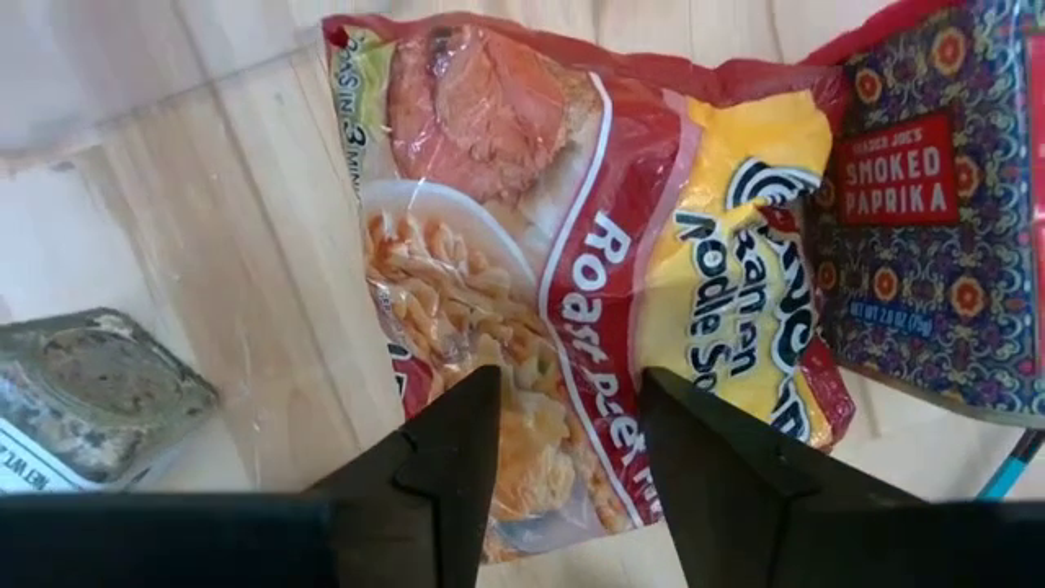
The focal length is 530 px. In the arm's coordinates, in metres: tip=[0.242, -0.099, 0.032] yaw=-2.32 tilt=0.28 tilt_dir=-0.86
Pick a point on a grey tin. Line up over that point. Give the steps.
Grey tin: pixel (88, 384)
Where the gripper would land: (574, 386)
Error right in the picture ≈ -0.114 m
Error up in the picture ≈ -0.005 m
Picture right, in the arm's axes = (cos(yaw), sin(yaw)) = (cos(-2.32), sin(-2.32)) = (-0.681, -0.732)
Picture up, in the arm's axes = (-sin(yaw), cos(yaw)) = (0.732, -0.681)
Move = error right * picture right + error up * picture up = -0.114 * (-0.681, -0.732) + (-0.005) * (0.732, -0.681) = (0.074, 0.087) m
Target = tip + move = (0.242, -0.099) + (0.074, 0.087) = (0.316, -0.012) m
Length of the move = sqrt(0.074^2 + 0.087^2) = 0.114 m
Lined up to begin with (within 0.02 m)? 0.114 >= 0.02, so no
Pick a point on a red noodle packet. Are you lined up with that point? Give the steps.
Red noodle packet: pixel (572, 280)
Where the gripper would land: (574, 386)
Error right in the picture ≈ -0.001 m
Error up in the picture ≈ 0.022 m
Picture right, in the arm's axes = (cos(yaw), sin(yaw)) = (cos(-2.32), sin(-2.32)) = (-0.681, -0.732)
Picture up, in the arm's axes = (-sin(yaw), cos(yaw)) = (0.732, -0.681)
Move = error right * picture right + error up * picture up = -0.001 * (-0.681, -0.732) + 0.022 * (0.732, -0.681) = (0.017, -0.014) m
Target = tip + move = (0.242, -0.099) + (0.017, -0.014) = (0.259, -0.113) m
Length of the move = sqrt(0.017^2 + (-0.014)^2) = 0.022 m
Lined up (within 0.02 m)? 0.022 >= 0.02, so no
